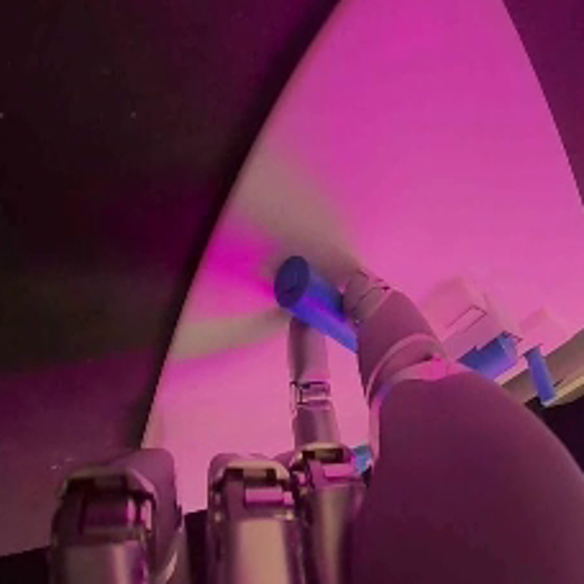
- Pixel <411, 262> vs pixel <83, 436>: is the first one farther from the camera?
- No
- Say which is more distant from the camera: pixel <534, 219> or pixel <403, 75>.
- Pixel <534, 219>
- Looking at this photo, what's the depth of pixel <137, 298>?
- About 11.2 cm
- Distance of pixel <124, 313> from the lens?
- About 11.5 cm
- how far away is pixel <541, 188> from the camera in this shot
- About 11.4 cm
